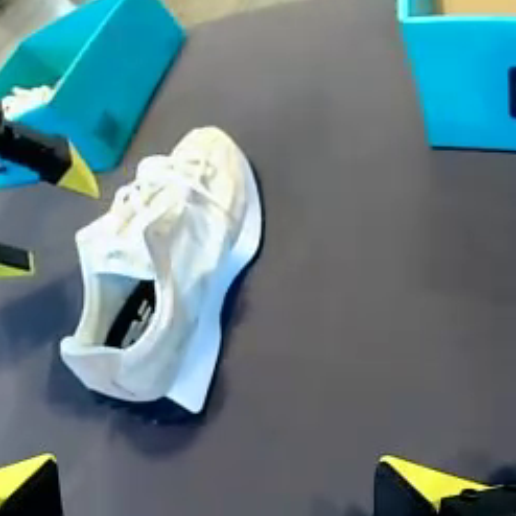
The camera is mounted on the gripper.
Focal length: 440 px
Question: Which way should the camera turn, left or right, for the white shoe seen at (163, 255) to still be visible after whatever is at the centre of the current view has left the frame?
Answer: left

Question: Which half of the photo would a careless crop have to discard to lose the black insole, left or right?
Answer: left

